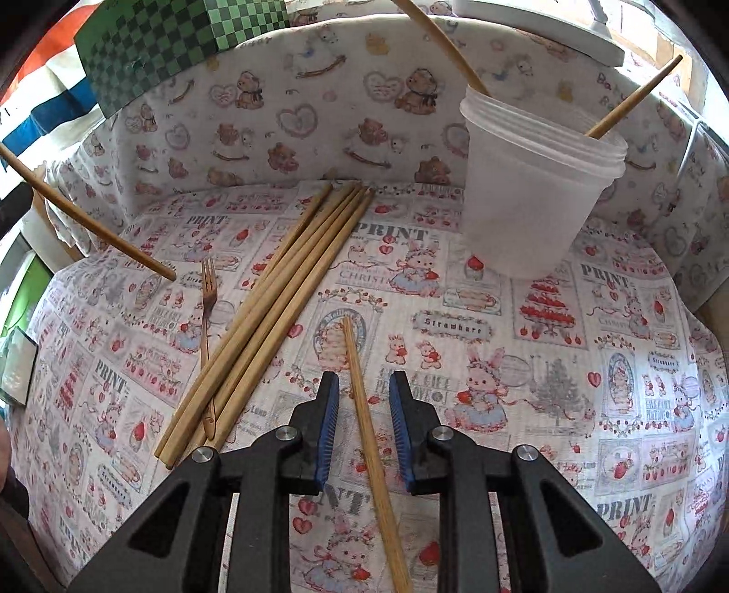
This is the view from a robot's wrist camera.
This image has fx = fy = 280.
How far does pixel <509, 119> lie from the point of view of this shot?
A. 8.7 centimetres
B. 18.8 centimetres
A.
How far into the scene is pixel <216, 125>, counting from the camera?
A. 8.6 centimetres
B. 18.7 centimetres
B.
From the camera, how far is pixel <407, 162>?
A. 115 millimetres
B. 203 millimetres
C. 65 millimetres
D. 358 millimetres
B.
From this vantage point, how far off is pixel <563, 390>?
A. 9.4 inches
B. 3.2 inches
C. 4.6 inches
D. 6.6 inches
C.
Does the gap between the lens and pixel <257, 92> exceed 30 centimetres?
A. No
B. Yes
A.
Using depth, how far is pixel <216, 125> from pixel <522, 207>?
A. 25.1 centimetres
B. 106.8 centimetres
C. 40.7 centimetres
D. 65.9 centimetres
A.
